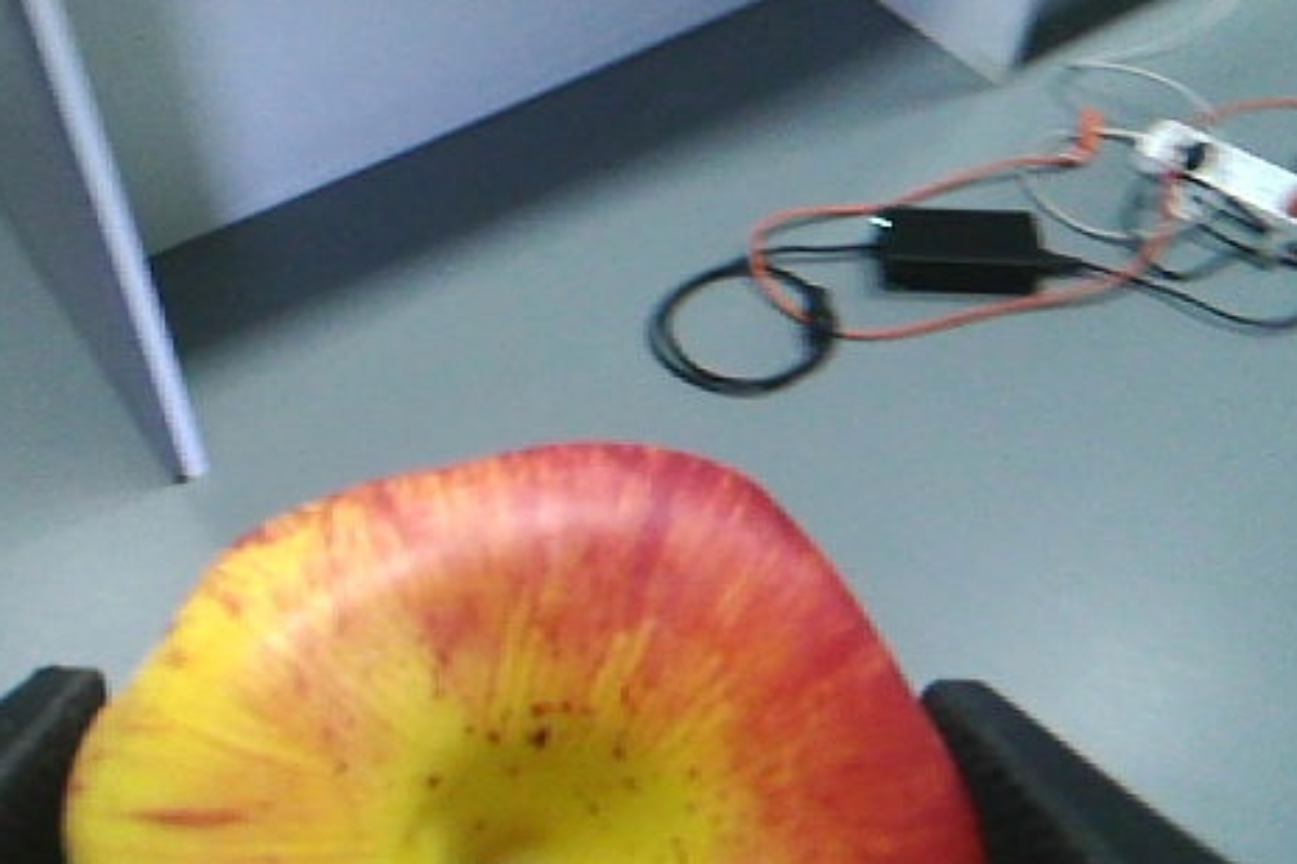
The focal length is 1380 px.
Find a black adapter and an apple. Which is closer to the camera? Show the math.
Black adapter: at (954, 250), depth ≈ 152.2 cm
Apple: at (518, 806), depth ≈ 9.8 cm
Depths: 9.8 < 152.2
Closer: apple
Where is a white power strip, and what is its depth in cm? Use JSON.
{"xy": [1270, 194], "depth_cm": 161.8}
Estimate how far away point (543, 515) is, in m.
0.101
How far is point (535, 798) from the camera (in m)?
0.098
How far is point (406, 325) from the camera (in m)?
1.500
